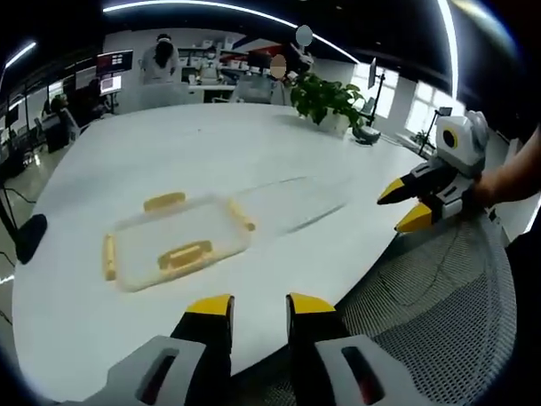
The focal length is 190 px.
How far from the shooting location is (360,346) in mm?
49

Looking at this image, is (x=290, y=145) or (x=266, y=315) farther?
(x=290, y=145)

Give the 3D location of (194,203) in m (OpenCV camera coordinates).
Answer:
(-0.115, 0.000, 0.271)

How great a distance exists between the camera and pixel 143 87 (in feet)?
2.449

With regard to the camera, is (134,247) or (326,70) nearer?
(134,247)

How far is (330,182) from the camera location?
40.4cm

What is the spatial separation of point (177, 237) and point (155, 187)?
0.428 ft

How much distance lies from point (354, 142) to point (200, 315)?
2.960 ft

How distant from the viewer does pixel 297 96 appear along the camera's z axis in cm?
76.8

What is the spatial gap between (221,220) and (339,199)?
9.03 inches

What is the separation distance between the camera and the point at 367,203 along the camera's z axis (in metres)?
0.365

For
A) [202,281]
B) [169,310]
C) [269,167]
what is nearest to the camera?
[169,310]

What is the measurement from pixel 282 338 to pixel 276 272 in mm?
77

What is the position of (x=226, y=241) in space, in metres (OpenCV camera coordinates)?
(-0.055, 0.047, 0.225)

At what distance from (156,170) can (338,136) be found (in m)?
0.780

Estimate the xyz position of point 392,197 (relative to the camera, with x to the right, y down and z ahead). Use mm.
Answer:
(171, -8, 225)

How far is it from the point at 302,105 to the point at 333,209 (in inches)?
26.67

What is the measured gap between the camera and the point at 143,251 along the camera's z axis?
18.2cm

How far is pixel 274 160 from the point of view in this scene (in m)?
0.442

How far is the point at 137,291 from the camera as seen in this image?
0.142 metres

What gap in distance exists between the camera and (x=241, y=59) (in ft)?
13.505

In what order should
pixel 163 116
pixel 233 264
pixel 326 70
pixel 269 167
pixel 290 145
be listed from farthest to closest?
pixel 326 70 > pixel 163 116 > pixel 290 145 > pixel 269 167 > pixel 233 264

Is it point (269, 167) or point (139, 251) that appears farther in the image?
point (269, 167)
